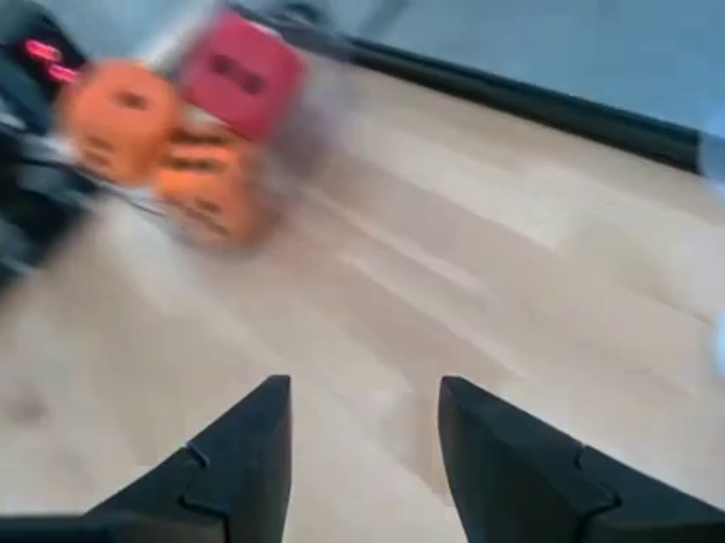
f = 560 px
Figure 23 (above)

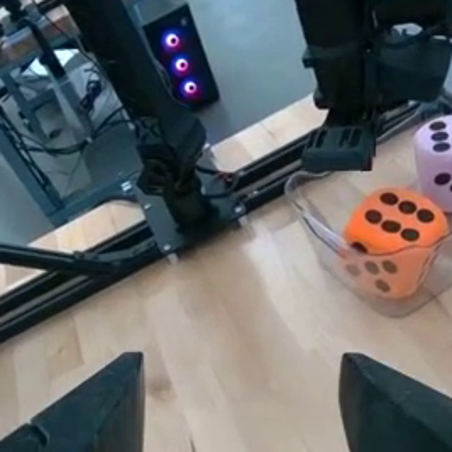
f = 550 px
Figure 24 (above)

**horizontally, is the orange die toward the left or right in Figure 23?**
left

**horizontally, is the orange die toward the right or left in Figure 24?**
right

